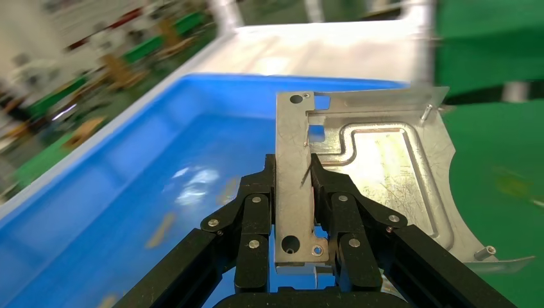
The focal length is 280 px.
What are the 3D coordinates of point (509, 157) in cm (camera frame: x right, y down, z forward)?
(49.9, 0.0, 58.2)

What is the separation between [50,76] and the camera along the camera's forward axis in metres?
3.007

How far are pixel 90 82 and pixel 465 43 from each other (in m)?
3.260

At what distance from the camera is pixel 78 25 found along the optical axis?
10.200 ft

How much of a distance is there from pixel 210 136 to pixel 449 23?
1.211 metres

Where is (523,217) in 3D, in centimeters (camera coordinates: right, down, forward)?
(44.2, 10.7, 48.8)

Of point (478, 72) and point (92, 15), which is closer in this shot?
point (478, 72)

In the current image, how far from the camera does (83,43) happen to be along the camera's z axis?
10.410 ft

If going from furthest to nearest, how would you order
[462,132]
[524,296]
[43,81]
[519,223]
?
1. [43,81]
2. [462,132]
3. [519,223]
4. [524,296]

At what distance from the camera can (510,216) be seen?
1.631 feet

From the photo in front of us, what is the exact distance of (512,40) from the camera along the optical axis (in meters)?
1.034

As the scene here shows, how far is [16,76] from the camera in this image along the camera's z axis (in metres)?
2.828

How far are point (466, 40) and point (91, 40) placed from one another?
3.679m

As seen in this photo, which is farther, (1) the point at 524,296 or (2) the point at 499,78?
(2) the point at 499,78

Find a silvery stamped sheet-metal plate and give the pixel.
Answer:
(359, 173)

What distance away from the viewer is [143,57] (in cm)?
309.0

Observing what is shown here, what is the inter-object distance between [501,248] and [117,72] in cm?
334.0

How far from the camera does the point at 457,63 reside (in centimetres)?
114.0
